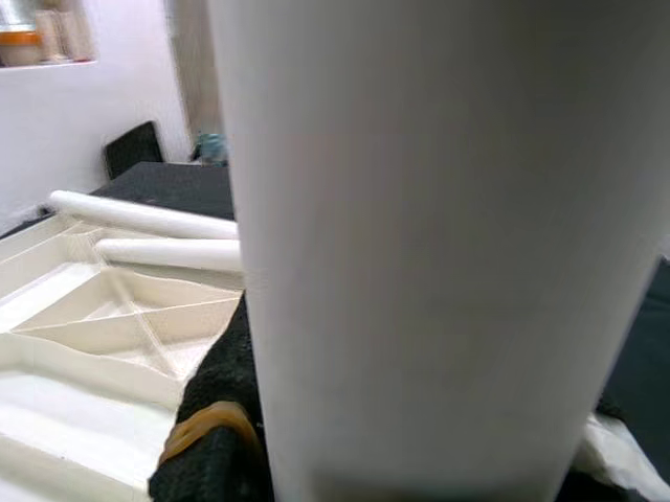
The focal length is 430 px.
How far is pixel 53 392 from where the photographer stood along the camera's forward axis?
249 millimetres

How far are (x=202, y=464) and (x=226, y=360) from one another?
16mm

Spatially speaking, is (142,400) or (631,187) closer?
(631,187)

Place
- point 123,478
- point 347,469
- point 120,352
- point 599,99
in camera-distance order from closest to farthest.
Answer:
point 599,99
point 347,469
point 123,478
point 120,352

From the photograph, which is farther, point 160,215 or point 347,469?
point 160,215

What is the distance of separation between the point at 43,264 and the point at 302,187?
0.414 meters

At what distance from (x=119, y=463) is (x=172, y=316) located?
0.106m

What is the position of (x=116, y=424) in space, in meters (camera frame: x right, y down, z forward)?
(-0.120, 0.099, 0.230)

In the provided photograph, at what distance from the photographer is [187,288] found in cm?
32.4

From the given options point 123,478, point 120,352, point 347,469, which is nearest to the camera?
point 347,469

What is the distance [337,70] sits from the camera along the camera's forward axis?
0.123ft

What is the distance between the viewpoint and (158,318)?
29.9cm

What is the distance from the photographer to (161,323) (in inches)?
11.77

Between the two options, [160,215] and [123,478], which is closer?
[123,478]

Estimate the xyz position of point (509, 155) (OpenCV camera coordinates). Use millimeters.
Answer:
(16, -8, 38)

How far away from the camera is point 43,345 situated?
27.1 cm

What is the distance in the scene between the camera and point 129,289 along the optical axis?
0.331 m

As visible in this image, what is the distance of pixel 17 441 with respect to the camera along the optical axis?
22.6 cm

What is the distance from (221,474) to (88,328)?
0.886 feet

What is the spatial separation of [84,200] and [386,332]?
1.501 feet

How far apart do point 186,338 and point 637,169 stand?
293mm

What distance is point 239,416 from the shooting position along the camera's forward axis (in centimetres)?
6.4

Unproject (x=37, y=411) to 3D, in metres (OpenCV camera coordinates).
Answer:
(-0.172, 0.097, 0.242)
